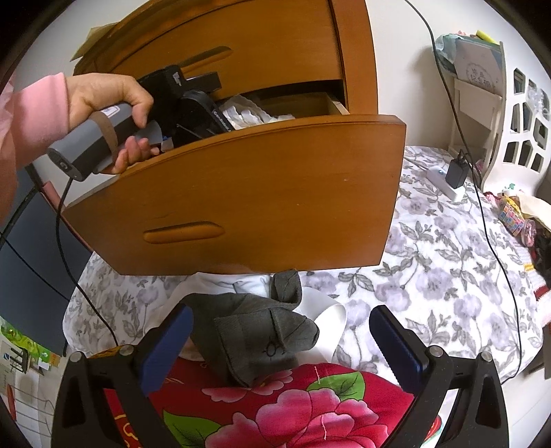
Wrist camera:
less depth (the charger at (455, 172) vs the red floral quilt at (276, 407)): The red floral quilt.
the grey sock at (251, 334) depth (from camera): 178 millimetres.
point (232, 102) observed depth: 280 millimetres.
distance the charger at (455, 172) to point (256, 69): 472 millimetres.
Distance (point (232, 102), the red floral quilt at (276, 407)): 384 millimetres.
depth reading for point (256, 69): 220 millimetres.
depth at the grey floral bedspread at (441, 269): 297 millimetres.
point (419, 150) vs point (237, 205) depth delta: 392 millimetres.
